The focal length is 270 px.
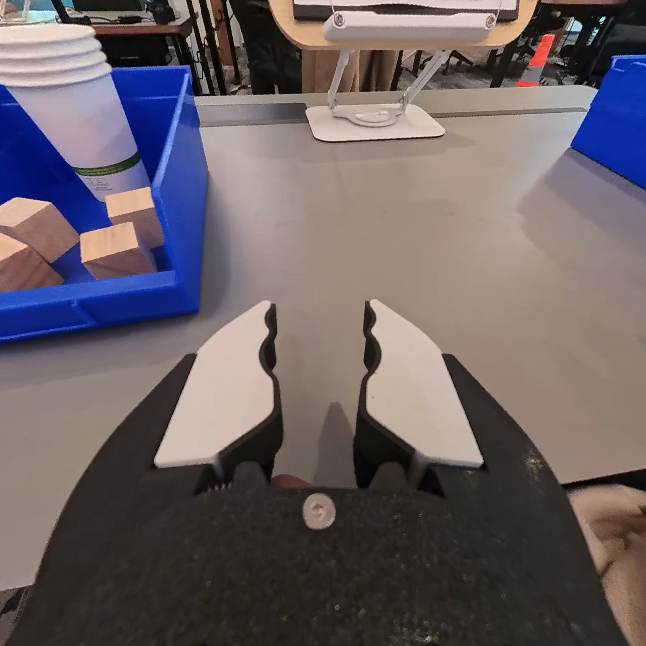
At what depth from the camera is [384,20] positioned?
313 mm

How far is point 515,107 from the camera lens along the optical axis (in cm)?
54.9

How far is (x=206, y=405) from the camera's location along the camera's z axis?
0.241 feet

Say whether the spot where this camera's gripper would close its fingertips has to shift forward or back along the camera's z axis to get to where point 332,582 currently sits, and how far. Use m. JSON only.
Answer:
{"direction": "back", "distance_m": 0.102}

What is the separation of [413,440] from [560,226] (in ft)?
1.192

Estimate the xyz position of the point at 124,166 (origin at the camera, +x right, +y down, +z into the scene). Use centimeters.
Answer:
(-21.5, -16.9, 29.4)

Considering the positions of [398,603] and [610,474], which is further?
[610,474]

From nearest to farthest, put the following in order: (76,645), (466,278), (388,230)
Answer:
(76,645) → (466,278) → (388,230)

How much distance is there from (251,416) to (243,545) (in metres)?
0.029

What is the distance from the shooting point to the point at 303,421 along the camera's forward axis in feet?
0.559

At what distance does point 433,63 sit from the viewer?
411 mm

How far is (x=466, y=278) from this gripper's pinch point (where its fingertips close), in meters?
0.173

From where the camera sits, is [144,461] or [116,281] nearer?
[144,461]

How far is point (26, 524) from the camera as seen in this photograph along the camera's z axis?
13.8 cm

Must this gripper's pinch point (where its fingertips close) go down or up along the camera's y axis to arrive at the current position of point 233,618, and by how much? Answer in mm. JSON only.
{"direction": "down", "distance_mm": 51}

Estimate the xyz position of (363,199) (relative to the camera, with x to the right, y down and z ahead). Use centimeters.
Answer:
(5.0, -15.2, 33.2)

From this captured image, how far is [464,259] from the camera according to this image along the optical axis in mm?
265

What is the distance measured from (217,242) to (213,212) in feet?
0.188

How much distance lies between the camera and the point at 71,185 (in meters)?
0.338

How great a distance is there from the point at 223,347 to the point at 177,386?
0.020 m

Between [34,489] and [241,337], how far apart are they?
159 mm

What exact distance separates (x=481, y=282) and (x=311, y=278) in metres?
0.156

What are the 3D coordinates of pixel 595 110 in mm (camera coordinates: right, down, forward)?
(388, -303, 386)

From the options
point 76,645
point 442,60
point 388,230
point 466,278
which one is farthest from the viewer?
point 442,60

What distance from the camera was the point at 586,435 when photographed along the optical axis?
16.7cm

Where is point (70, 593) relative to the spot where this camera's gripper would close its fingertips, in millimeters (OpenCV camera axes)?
(-39, 52, -101)
